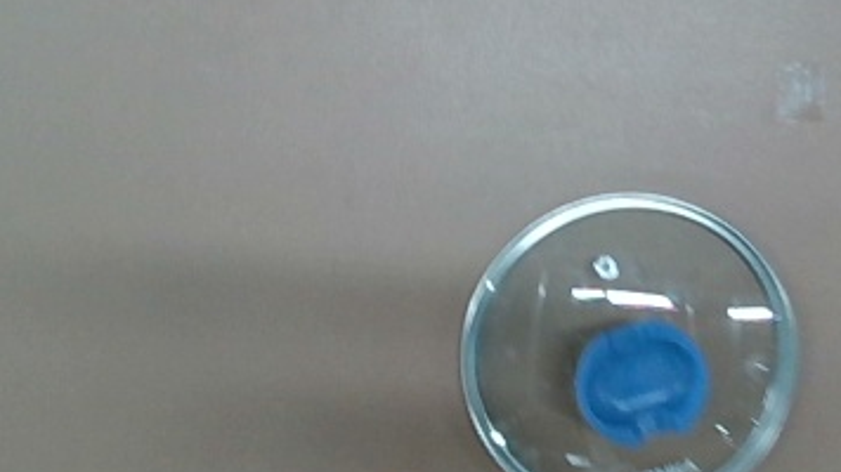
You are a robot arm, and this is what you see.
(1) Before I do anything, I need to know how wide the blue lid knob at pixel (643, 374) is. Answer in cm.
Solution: 6.1
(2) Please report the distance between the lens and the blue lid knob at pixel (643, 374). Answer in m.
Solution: 0.424
